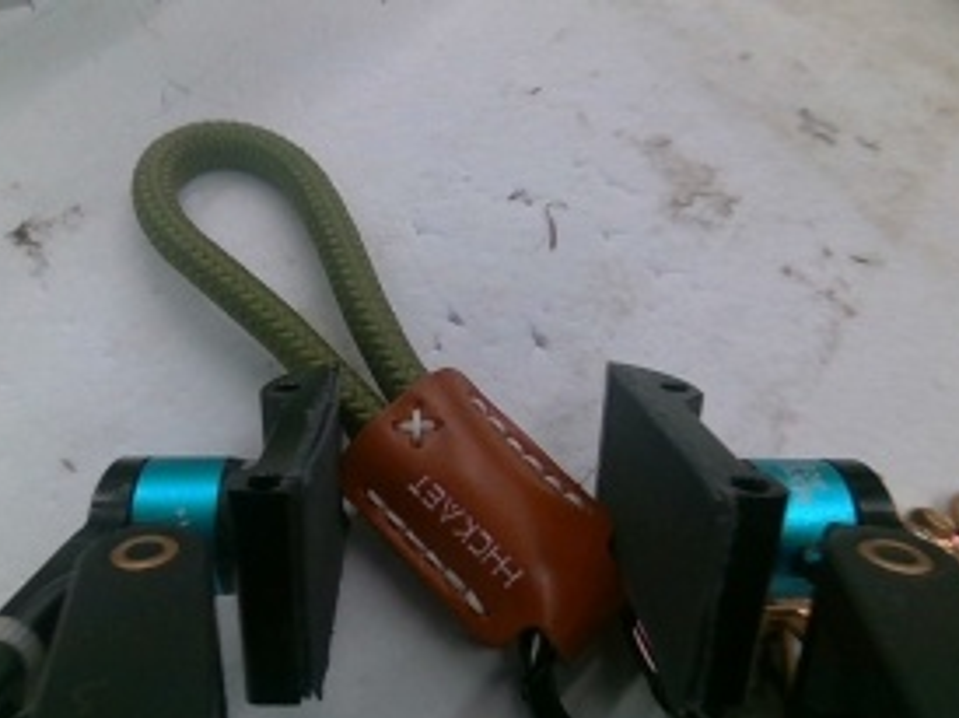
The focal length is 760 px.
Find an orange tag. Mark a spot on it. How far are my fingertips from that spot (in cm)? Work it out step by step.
Where the fingertips would meet: pixel (471, 470), depth ≈ 11.4 cm
Orange tag: pixel (495, 527), depth ≈ 9.0 cm
Ahead = object depth − fingertip depth = 9.0 − 11.4 = -2.4 cm
Right of the fingertips ≈ 0.1 cm
Down from the fingertips ≈ 0.5 cm
Distance = √(ahead² + right² + down²) = √((-2.4)² + 0.1² + 0.5²) = 2.5 cm
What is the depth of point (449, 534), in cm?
9.1
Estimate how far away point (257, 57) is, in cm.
14.8
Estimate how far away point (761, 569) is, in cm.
6.9
